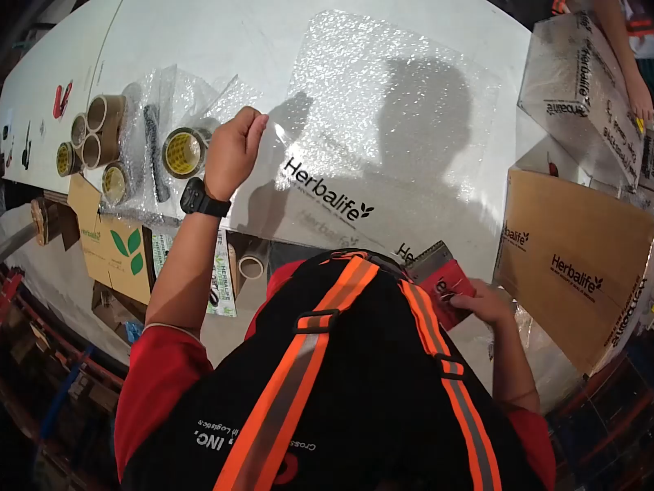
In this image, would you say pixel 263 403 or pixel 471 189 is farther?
pixel 471 189

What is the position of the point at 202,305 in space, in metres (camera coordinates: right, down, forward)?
(-0.183, 0.087, 0.328)

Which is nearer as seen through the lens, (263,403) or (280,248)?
(263,403)

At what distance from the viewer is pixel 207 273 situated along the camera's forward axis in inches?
12.57

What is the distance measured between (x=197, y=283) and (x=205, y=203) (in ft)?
0.36

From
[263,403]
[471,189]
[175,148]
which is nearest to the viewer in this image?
[263,403]

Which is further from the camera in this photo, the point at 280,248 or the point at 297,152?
the point at 280,248

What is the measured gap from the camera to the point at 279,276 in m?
0.50

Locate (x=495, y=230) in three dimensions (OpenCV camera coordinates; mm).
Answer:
(425, -40, 532)

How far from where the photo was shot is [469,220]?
51.8 centimetres

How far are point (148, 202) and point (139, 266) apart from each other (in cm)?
47.6

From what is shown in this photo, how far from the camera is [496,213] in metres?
0.52

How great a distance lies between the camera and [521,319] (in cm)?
79.4

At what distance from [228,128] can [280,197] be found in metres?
0.26

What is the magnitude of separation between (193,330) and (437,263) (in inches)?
15.39

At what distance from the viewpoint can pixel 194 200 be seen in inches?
10.63

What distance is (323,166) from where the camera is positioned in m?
0.48

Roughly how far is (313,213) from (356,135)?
0.597 feet

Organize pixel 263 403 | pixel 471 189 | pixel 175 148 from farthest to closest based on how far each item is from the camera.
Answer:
1. pixel 471 189
2. pixel 175 148
3. pixel 263 403

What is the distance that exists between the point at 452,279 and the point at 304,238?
31.0 cm

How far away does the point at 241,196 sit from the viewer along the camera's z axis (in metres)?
0.51

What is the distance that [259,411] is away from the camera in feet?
0.51

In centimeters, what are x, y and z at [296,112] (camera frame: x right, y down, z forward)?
(-6.1, -25.7, 43.4)
